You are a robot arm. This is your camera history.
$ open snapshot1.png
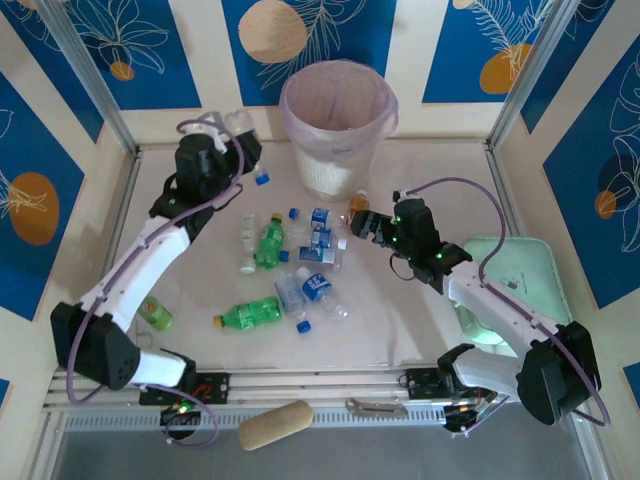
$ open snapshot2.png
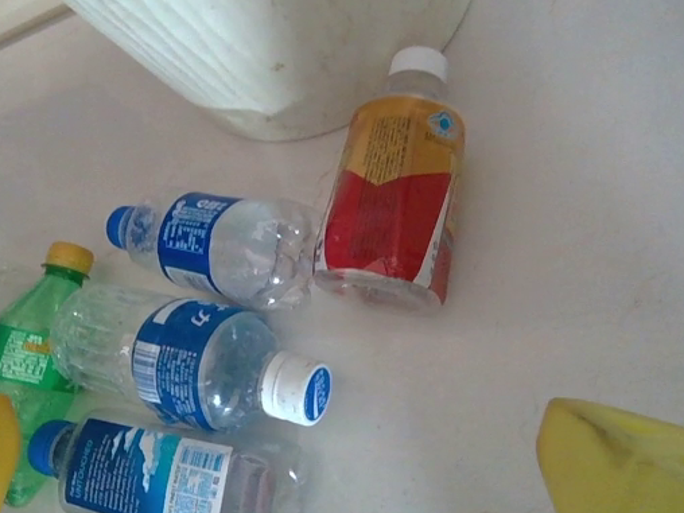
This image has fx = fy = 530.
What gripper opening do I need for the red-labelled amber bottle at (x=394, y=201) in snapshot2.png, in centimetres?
Just about 5.4 centimeters.
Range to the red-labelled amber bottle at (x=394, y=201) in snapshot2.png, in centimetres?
Around 22.9 centimeters.
